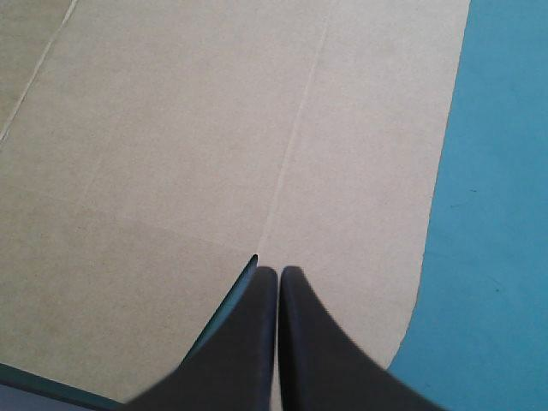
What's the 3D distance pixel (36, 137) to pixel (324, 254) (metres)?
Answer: 0.205 meters
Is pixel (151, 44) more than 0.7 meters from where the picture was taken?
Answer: no
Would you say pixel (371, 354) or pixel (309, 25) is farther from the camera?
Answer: pixel (309, 25)
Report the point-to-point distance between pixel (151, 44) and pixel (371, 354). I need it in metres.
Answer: 0.255 meters
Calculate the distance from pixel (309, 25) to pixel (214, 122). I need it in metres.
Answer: 0.105 meters
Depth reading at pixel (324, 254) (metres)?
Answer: 0.266 meters
